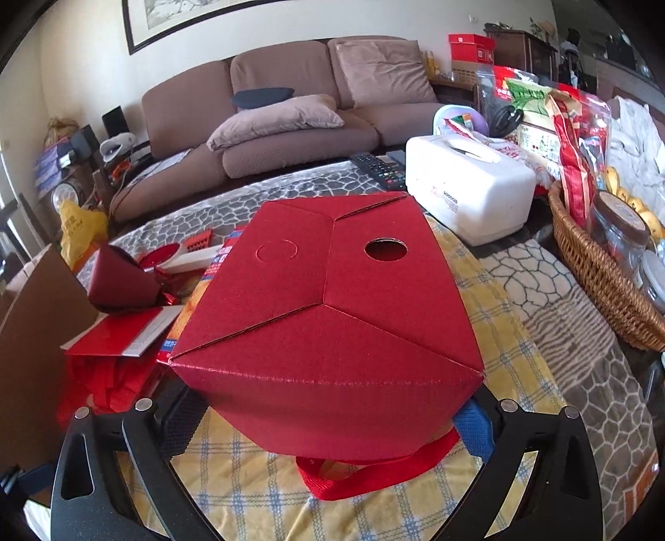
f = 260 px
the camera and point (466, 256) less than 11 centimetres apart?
No
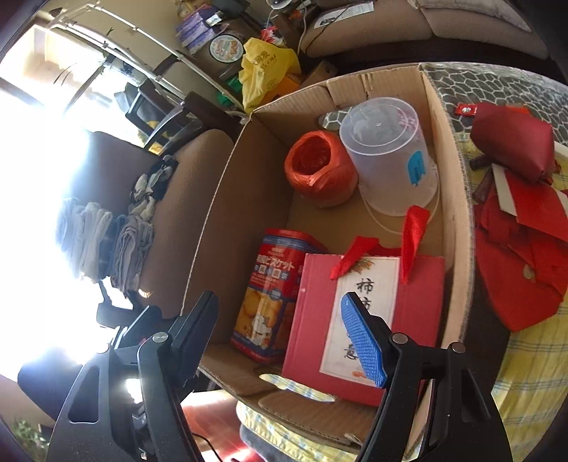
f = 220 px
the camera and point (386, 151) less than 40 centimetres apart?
Yes
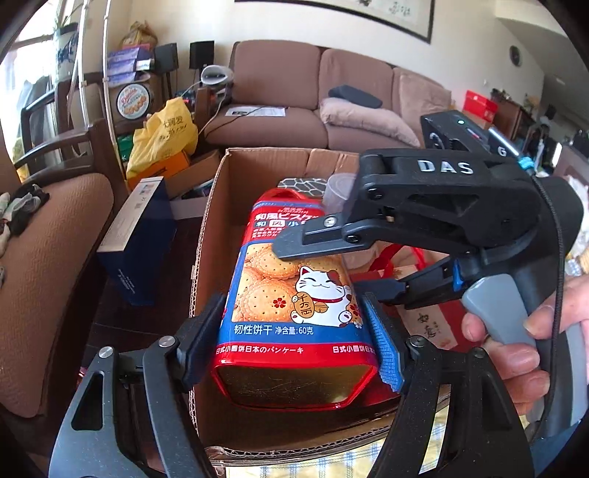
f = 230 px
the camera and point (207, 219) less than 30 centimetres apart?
Yes
